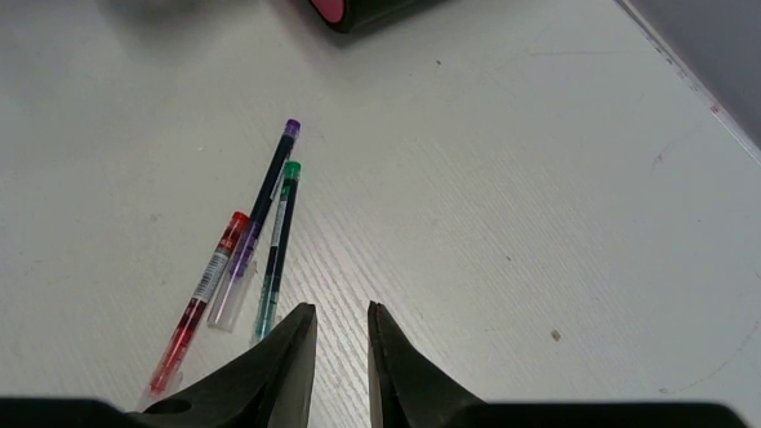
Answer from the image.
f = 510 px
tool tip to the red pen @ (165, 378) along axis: 4.1 cm
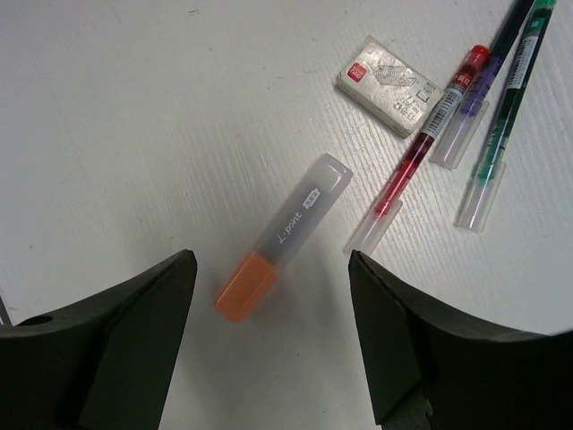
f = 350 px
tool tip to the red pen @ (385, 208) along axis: 5.6 cm
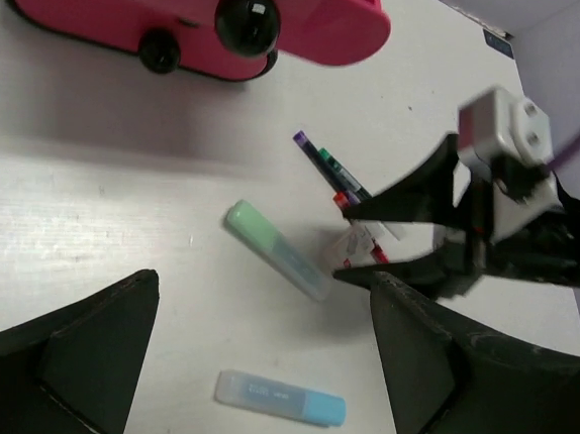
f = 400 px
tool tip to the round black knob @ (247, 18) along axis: 10.2 cm
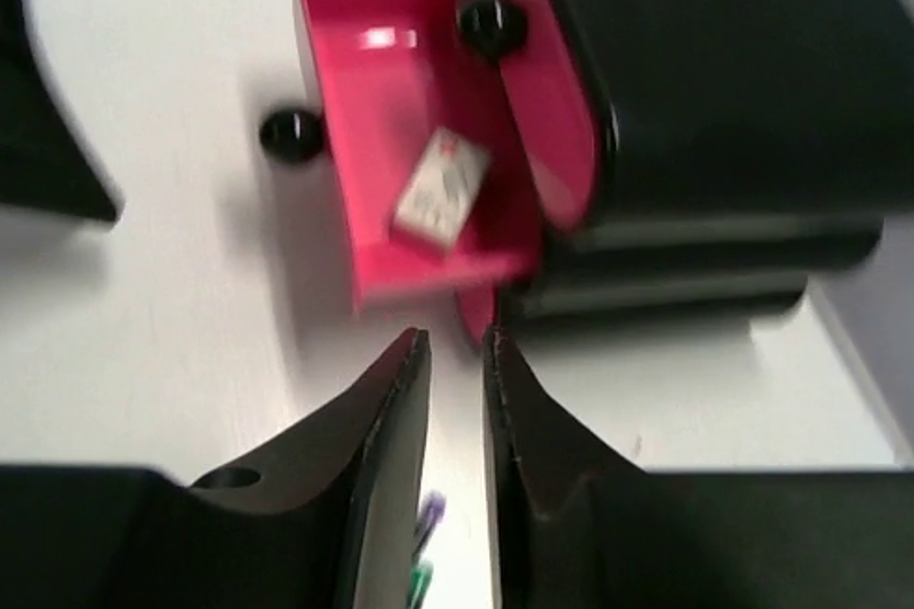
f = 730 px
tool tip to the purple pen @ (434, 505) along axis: 5.0 cm
